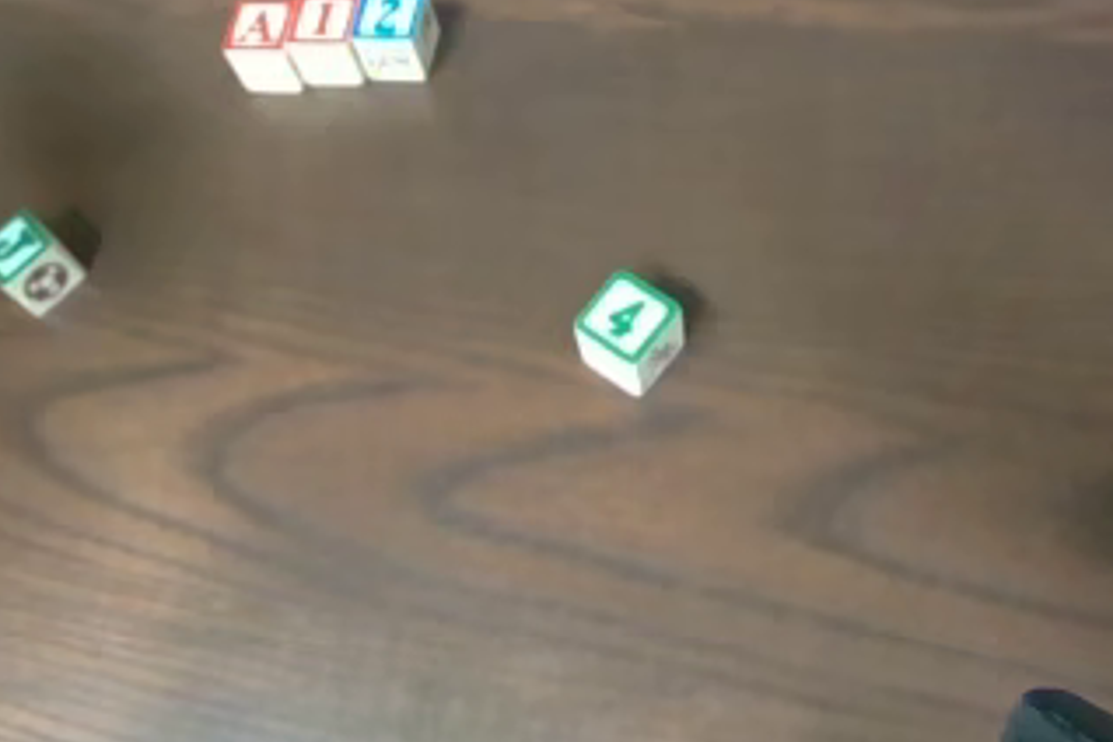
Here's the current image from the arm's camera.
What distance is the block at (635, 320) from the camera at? around 16.3 in
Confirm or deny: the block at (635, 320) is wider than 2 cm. yes
